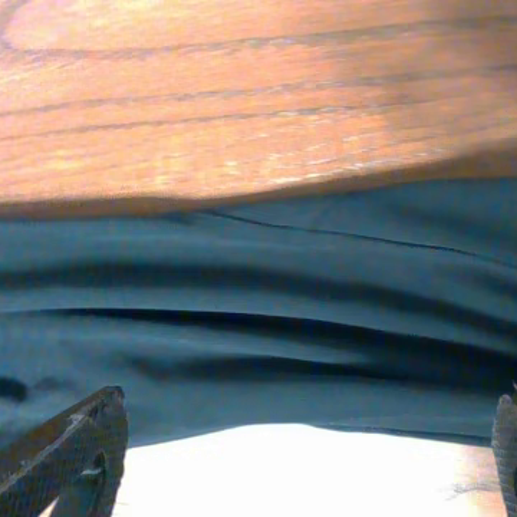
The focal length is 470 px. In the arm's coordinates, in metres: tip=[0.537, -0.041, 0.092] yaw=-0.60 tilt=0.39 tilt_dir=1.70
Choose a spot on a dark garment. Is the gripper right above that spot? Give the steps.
Dark garment: pixel (352, 310)
Going straight down, the gripper lands at: (377, 309)
Error right in the image ≈ -0.011 m
Error up in the image ≈ -0.002 m
Image right, in the arm's axes = (cos(yaw), sin(yaw)) = (cos(-0.60), sin(-0.60)) = (0.825, -0.565)
Image up, in the arm's axes = (-sin(yaw), cos(yaw)) = (0.565, 0.825)
Move = error right × image right + error up × image up = -0.011 × (0.825, -0.565) + (-0.002) × (0.565, 0.825) = (-0.010, 0.005) m
Target = tip + move = (0.537, -0.041) + (-0.010, 0.005) = (0.527, -0.036) m
Distance to move = √((-0.010)² + 0.005²) = 0.011 m
Lined up (within 0.02 m)? 0.011 < 0.02, so yes
